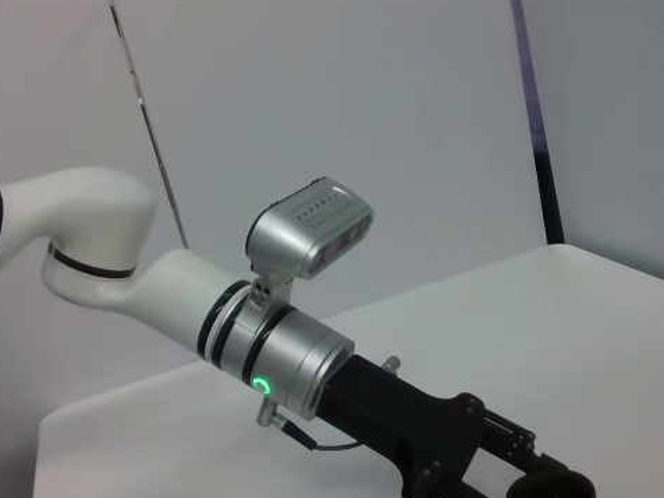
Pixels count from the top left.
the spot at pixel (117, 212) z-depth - 0.53 meters.
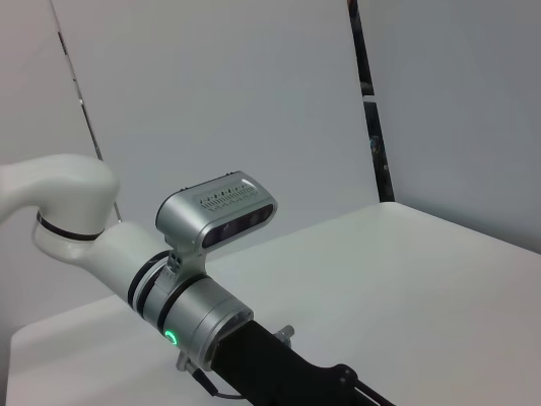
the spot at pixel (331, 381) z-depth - 0.43 meters.
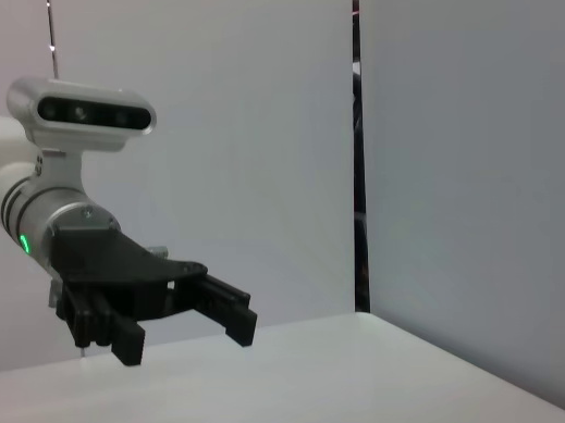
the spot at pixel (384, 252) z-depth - 0.96 meters.
